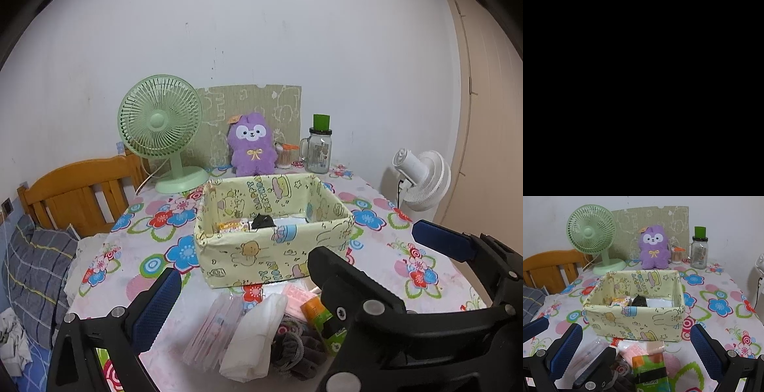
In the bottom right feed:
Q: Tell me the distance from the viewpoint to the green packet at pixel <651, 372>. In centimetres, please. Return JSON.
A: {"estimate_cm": 19}
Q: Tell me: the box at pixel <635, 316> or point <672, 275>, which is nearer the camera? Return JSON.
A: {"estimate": "box at pixel <635, 316>"}
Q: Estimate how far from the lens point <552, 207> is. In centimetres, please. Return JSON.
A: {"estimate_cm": 56}
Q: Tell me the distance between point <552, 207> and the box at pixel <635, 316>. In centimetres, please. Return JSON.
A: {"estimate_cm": 88}
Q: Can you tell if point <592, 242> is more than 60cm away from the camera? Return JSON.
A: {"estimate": false}
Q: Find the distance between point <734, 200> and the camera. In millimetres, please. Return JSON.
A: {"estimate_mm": 448}
